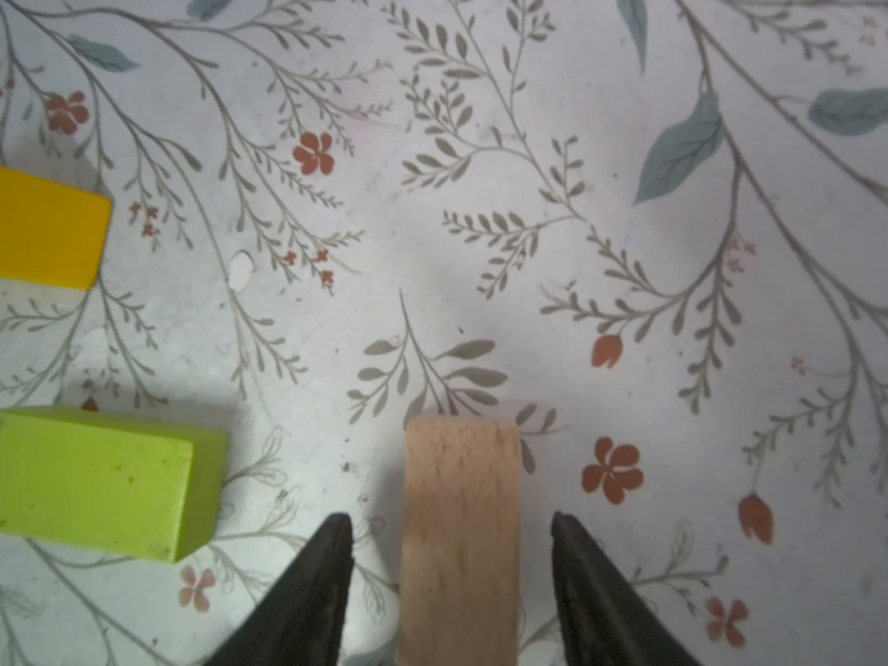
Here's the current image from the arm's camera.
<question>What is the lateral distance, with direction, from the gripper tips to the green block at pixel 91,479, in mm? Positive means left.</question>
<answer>+95</answer>
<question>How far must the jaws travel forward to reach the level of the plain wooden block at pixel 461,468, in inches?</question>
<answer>0.3</answer>
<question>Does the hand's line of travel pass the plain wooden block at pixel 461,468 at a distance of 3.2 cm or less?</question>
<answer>yes</answer>
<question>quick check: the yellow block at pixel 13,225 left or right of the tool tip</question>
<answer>left</answer>
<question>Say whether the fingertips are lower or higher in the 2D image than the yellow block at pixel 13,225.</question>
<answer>lower</answer>
